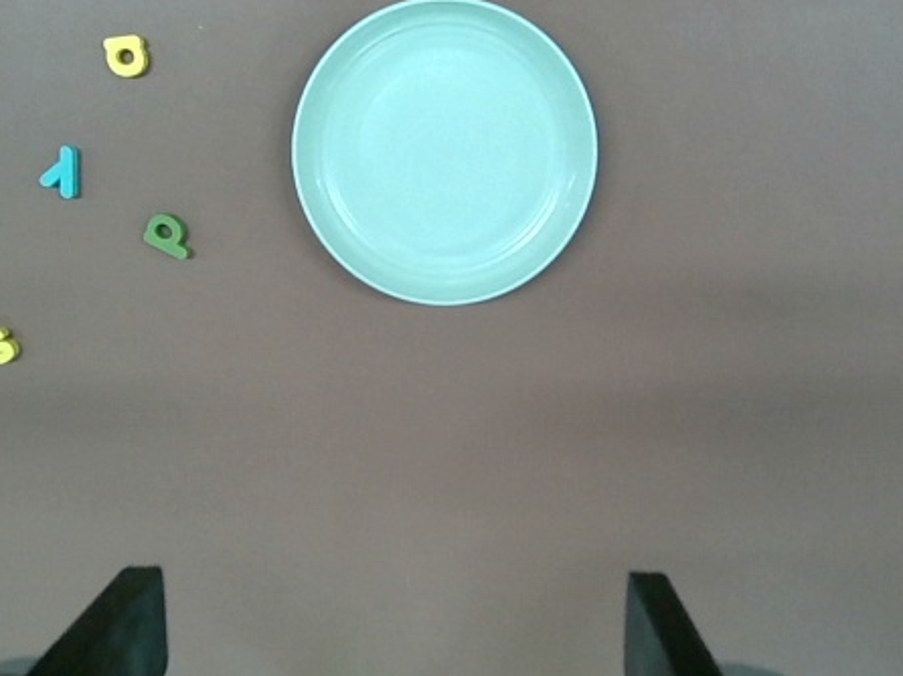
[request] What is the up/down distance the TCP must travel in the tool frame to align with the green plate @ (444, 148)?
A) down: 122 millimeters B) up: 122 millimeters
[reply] B
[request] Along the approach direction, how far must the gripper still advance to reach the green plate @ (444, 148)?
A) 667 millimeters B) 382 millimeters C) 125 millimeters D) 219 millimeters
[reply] B
